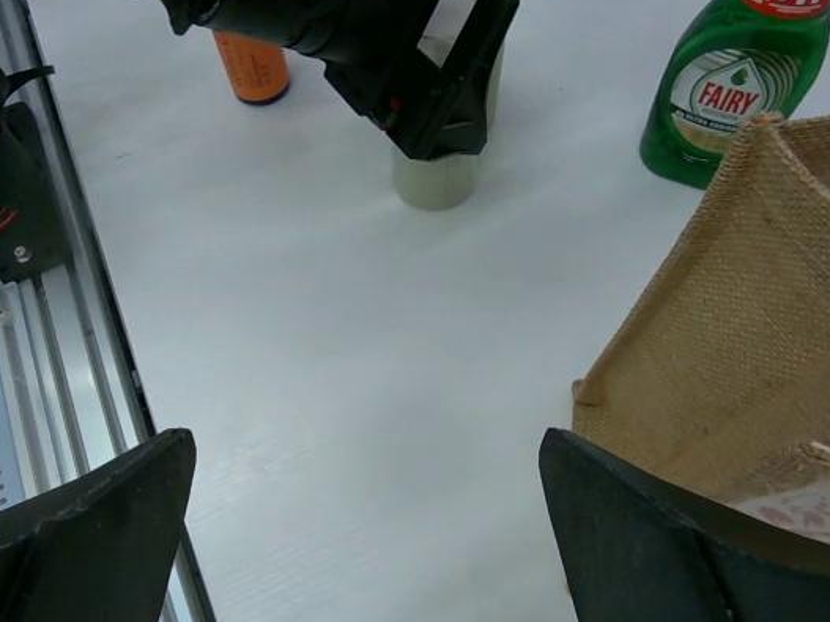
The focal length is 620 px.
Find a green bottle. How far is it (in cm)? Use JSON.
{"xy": [748, 57], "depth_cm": 39.5}
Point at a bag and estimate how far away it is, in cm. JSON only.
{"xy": [734, 366], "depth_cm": 26.5}
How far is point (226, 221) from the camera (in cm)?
52.1
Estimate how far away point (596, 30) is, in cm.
57.7
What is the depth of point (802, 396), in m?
0.225
